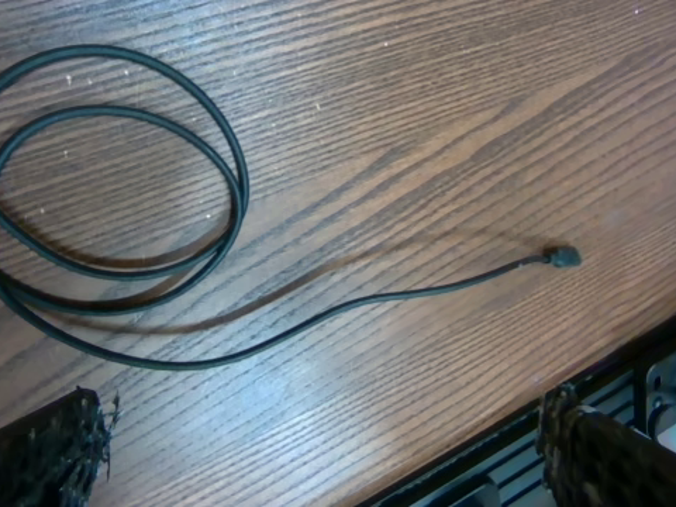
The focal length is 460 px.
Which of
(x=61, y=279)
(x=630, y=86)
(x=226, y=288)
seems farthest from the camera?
(x=630, y=86)

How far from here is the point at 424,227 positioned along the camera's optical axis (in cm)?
24.5

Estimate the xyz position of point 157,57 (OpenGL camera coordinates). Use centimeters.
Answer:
(-7.0, 7.6, -17.5)

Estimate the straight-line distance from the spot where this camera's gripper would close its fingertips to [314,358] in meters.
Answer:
0.150

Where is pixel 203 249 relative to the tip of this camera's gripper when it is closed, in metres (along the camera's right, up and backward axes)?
(-0.057, 0.035, -0.108)

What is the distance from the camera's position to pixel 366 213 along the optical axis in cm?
23.0

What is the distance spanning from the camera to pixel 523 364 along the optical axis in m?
0.308

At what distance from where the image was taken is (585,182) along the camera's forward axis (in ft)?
0.918

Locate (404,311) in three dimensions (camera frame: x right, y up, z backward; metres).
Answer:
(0.037, -0.033, -0.257)

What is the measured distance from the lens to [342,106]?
0.209 metres

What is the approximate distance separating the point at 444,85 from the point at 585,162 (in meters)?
0.112

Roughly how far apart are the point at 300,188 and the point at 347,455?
16.4cm

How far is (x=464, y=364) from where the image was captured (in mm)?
287

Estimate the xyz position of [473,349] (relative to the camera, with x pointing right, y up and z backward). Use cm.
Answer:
(8.5, -6.0, -28.7)

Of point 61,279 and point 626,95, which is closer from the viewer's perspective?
point 61,279

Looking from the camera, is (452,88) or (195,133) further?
(452,88)

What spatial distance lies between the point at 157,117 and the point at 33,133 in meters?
0.044

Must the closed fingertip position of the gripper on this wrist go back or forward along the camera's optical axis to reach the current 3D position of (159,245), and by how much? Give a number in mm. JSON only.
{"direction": "forward", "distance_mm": 101}

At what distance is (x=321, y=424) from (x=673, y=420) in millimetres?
275

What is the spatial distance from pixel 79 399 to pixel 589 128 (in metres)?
0.286

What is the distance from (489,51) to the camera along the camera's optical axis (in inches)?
9.01

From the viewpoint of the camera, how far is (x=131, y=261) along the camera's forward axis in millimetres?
193

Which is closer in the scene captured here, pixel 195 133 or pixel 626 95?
pixel 195 133

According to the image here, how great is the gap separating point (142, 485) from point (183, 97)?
7.42 inches

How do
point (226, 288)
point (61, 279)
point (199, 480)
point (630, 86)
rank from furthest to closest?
point (630, 86), point (199, 480), point (226, 288), point (61, 279)

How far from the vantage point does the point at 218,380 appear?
0.742 feet

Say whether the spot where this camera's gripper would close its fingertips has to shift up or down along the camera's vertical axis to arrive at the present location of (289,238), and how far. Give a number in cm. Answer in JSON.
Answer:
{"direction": "up", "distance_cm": 4.1}
